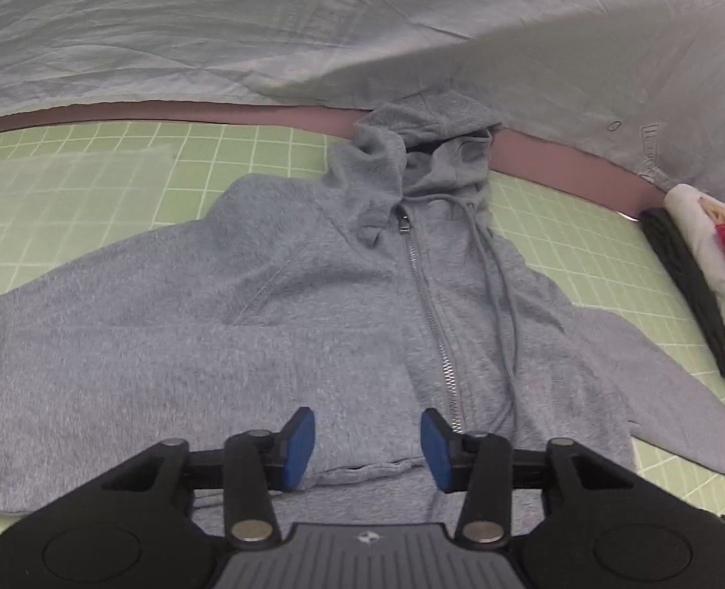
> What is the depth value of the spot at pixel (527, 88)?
0.429 metres
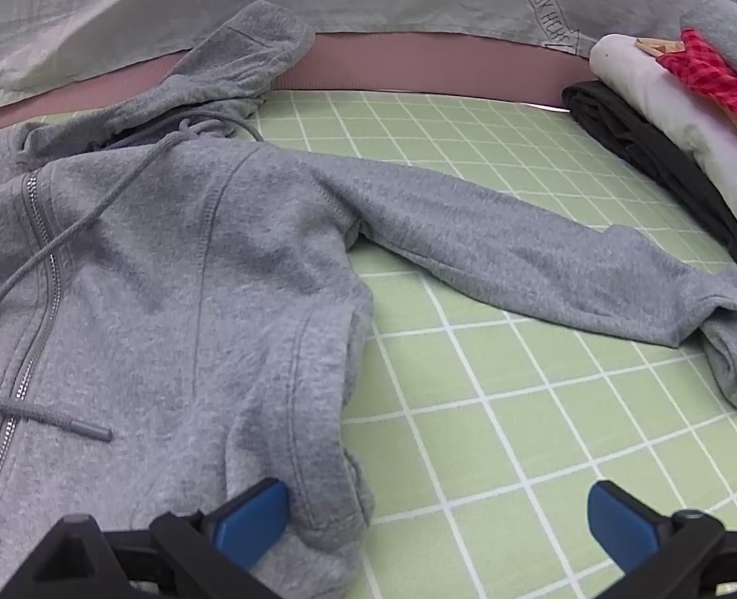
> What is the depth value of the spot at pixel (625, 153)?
0.501 metres
